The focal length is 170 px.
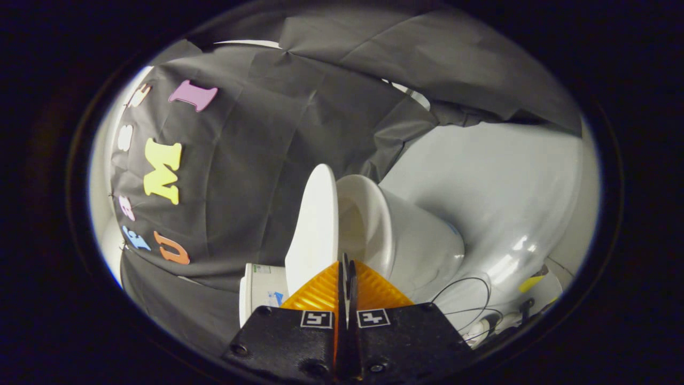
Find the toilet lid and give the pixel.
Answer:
(314, 224)

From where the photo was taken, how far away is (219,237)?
35.11 inches

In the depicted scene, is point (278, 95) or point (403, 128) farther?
point (403, 128)

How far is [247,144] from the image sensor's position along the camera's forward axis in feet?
2.50

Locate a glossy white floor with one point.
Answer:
(497, 182)

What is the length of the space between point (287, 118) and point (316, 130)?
0.586ft

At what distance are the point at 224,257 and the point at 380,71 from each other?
1592 mm

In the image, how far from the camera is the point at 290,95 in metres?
0.70

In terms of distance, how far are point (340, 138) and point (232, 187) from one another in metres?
0.70

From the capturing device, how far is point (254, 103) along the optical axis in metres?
0.66

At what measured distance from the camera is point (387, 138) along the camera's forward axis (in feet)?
3.15

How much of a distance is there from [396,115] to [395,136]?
0.14 metres

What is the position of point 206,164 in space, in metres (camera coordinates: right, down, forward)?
(-0.765, -0.188, 0.688)

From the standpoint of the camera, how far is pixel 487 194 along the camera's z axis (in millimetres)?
425

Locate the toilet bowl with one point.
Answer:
(406,240)

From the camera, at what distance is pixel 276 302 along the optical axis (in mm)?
416

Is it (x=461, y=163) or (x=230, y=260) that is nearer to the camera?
(x=461, y=163)

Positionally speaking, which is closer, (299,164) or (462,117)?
(462,117)

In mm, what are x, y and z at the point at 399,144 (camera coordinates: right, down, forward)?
(315, -350, 959)

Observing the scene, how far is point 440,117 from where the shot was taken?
72.1cm
